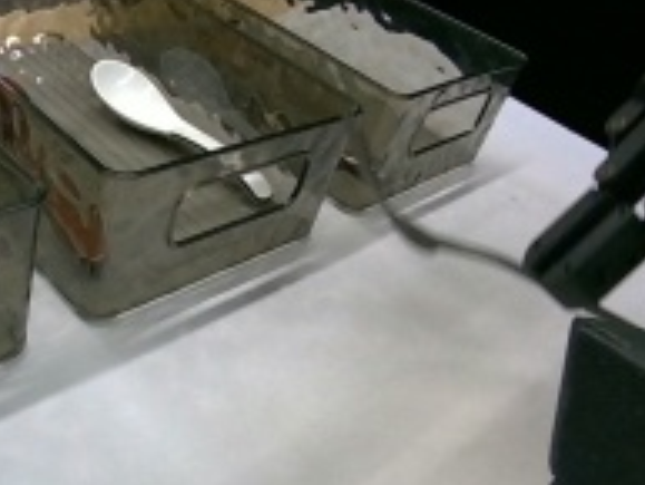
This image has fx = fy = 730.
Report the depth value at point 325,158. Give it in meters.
0.360 m
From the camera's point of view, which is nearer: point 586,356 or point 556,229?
Point 586,356
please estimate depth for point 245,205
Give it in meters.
0.402 m
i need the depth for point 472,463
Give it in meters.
0.307 m
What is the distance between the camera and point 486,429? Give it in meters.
0.327 m
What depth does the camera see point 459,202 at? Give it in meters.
0.486 m
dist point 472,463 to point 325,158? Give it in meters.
0.155 m
